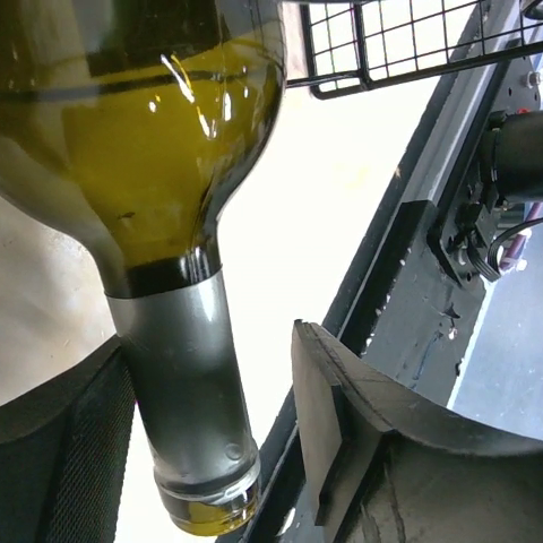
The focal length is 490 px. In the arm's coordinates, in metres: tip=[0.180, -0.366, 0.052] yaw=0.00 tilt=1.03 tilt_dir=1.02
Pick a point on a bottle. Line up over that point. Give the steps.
Bottle: pixel (109, 96)
Going straight down, the gripper lands at: (151, 320)
Gap right in the image ≈ -0.057 m
Gap up in the image ≈ 0.051 m
Image right, in the arm's axes = (cos(yaw), sin(yaw)) = (cos(0.00), sin(0.00)) = (1.000, 0.000)
Image up, in the arm's axes = (-sin(yaw), cos(yaw)) = (0.000, 1.000)
Move = gap right * image right + gap up * image up = -0.057 * (1.000, 0.000) + 0.051 * (0.000, 1.000) = (-0.057, 0.051) m
New position = tip + move = (0.180, -0.366) + (-0.057, 0.051) = (0.123, -0.315) m
Distance to move = sqrt((-0.057)^2 + 0.051^2) = 0.076 m
Lined up to begin with (within 0.02 m)? 0.076 >= 0.02, so no
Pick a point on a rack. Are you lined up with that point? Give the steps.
Rack: pixel (385, 42)
Going straight down, the gripper lands at: (151, 320)
Gap right in the image ≈ 0.132 m
Gap up in the image ≈ 0.132 m
Image right, in the arm's axes = (cos(yaw), sin(yaw)) = (cos(0.00), sin(0.00)) = (1.000, 0.000)
Image up, in the arm's axes = (-sin(yaw), cos(yaw)) = (0.000, 1.000)
Move = gap right * image right + gap up * image up = 0.132 * (1.000, 0.000) + 0.132 * (0.000, 1.000) = (0.132, 0.132) m
New position = tip + move = (0.180, -0.366) + (0.132, 0.132) = (0.312, -0.234) m
Distance to move = sqrt(0.132^2 + 0.132^2) = 0.187 m
Lined up (within 0.02 m)? 0.187 >= 0.02, so no
